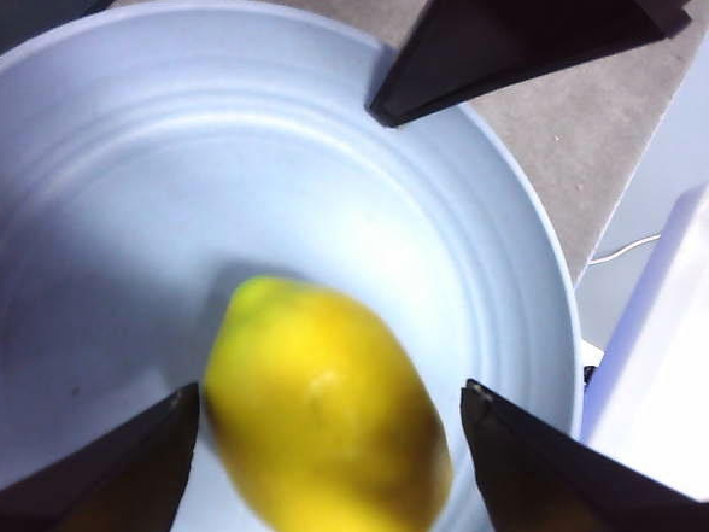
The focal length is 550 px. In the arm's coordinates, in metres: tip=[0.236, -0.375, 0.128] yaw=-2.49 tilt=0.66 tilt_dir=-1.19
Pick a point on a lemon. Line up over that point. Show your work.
Lemon: pixel (323, 439)
Where the gripper would land: (331, 399)
Error right in the picture ≈ -0.003 m
Error up in the picture ≈ -0.009 m
Picture right, in the arm's axes = (cos(yaw), sin(yaw)) = (cos(-2.49), sin(-2.49)) = (-0.795, -0.606)
Picture up, in the arm's axes = (-sin(yaw), cos(yaw)) = (0.606, -0.795)
Move = error right × picture right + error up × picture up = -0.003 × (-0.795, -0.606) + (-0.009) × (0.606, -0.795) = (-0.003, 0.009) m
Goal = tip + move = (0.236, -0.375) + (-0.003, 0.009) = (0.233, -0.366) m
Length of the move = √((-0.003)² + 0.009²) = 0.009 m
Lined up to begin with (within 0.02 m)? 0.009 < 0.02, so yes
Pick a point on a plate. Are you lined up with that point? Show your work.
Plate: pixel (83, 180)
Where the gripper would land: (331, 399)
Error right in the picture ≈ -0.077 m
Error up in the picture ≈ 0.080 m
Picture right, in the arm's axes = (cos(yaw), sin(yaw)) = (cos(-2.49), sin(-2.49)) = (-0.795, -0.606)
Picture up, in the arm's axes = (-sin(yaw), cos(yaw)) = (0.606, -0.795)
Move = error right × picture right + error up × picture up = -0.077 × (-0.795, -0.606) + 0.080 × (0.606, -0.795) = (0.110, -0.017) m
Goal = tip + move = (0.236, -0.375) + (0.110, -0.017) = (0.346, -0.392) m
Length of the move = √(0.110² + (-0.017)²) = 0.111 m
Lined up (within 0.02 m)? 0.111 ≥ 0.02, so no
